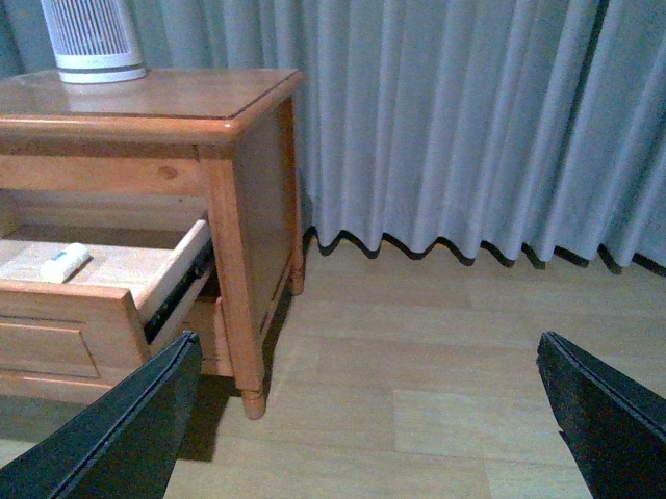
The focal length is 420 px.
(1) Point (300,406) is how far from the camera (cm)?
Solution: 72.3 cm
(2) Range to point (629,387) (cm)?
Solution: 7.8 cm
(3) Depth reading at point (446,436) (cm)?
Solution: 67.6 cm
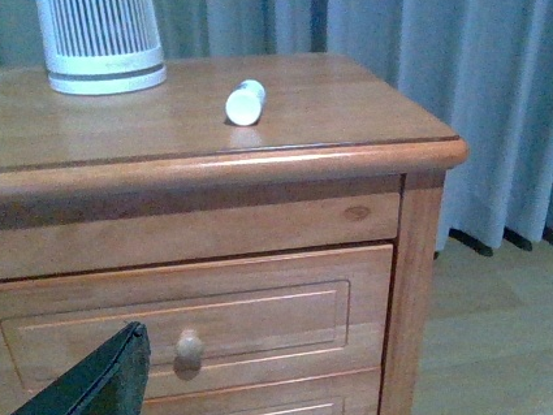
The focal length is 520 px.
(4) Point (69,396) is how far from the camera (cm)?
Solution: 7.8 cm
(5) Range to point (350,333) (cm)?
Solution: 50.0 cm
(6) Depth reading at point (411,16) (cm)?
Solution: 92.4 cm
